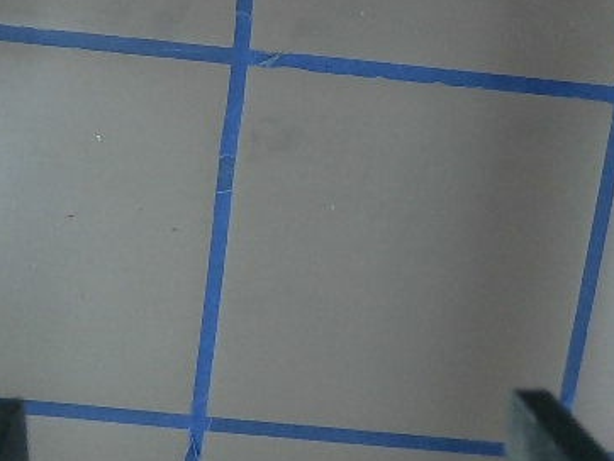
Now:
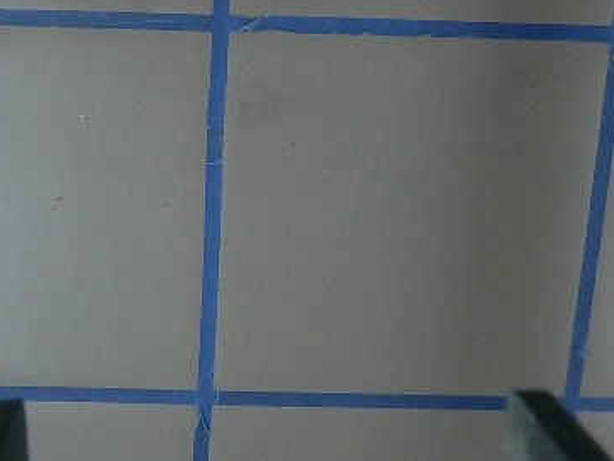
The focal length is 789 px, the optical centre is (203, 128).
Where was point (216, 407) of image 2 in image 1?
[208, 433]
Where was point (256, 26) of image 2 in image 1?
[274, 62]
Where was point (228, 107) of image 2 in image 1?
[241, 138]
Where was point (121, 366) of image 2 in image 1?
[117, 386]
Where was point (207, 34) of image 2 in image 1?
[227, 66]
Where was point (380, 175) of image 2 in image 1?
[384, 215]
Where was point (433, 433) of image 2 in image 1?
out of view
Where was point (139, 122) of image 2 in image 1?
[154, 147]
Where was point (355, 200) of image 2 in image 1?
[358, 238]
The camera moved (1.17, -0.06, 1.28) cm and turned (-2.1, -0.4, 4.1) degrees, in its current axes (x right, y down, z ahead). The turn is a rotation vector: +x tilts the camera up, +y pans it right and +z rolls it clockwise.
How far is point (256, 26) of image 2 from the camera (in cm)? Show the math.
Same point in image 1: (274, 62)
Lens distortion: small
With the camera's turn undone = (274, 62) rotated by (2.1, 0.4, -4.1) degrees = (274, 28)
Shift in x = 274 - 256 = 18 px
Pixels from centre = 274 - 203 = 71 px
Depth = (focal length * move right - pixels from centre * move ahead) / shift = (789 * 1.17 - 71 * 1.28) / 18 = (923.13 - 90.88) / 18 = 832.25 / 18 = 46.2 cm
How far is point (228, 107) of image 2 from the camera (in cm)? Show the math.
Same point in image 1: (241, 138)
Lens distortion: small
With the camera's turn undone = (241, 138) rotated by (2.1, 0.4, -4.1) degrees = (246, 106)
Shift in x = 246 - 228 = 18 px
Pixels from centre = 246 - 203 = 43 px
Depth = (focal length * move right - pixels from centre * move ahead) / shift = (789 * 1.17 - 43 * 1.28) / 18 = (923.13 - 55.04) / 18 = 868.09 / 18 = 48.2 cm
